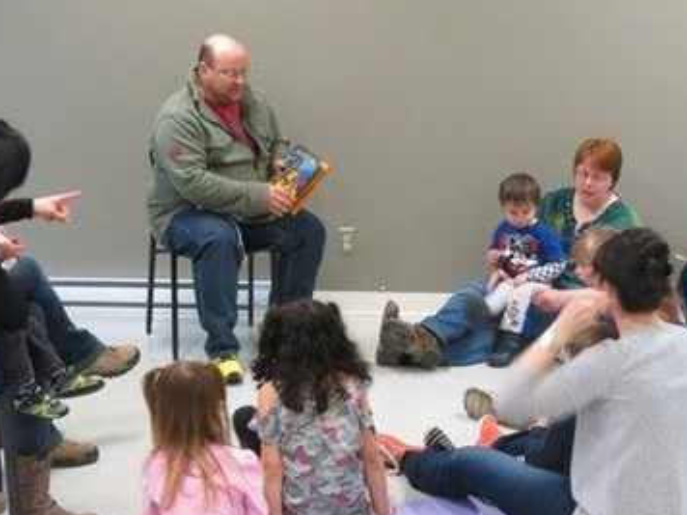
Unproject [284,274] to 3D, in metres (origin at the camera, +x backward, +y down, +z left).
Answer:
(-4.50, 0.07, 0.23)

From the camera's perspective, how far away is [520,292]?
4355 millimetres

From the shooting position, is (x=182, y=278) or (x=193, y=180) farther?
(x=182, y=278)

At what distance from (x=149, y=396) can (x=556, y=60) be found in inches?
122

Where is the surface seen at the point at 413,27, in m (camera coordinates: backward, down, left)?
(-4.91, -0.97, -0.30)

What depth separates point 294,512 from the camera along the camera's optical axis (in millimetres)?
2723

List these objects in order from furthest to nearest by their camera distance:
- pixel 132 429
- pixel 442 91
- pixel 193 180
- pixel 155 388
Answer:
pixel 442 91 → pixel 193 180 → pixel 132 429 → pixel 155 388

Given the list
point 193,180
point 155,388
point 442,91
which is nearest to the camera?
point 155,388

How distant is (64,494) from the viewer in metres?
3.06

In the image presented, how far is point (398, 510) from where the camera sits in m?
2.92

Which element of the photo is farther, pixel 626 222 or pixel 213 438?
pixel 626 222

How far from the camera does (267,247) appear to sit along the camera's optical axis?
4392 millimetres

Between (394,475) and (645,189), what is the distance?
2.37m

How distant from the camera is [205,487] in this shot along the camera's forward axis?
2.30 metres

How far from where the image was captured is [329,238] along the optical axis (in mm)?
5115

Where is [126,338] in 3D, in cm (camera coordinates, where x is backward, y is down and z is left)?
(-467, 33, 88)

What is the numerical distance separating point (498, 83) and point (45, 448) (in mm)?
2868

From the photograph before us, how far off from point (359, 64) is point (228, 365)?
155 centimetres

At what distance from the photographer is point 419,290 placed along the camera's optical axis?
515cm

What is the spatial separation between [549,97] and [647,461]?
2.75 metres

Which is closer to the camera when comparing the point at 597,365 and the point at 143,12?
the point at 597,365

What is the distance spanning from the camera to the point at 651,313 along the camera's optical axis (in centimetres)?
244

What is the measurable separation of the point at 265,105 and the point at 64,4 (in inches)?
42.5
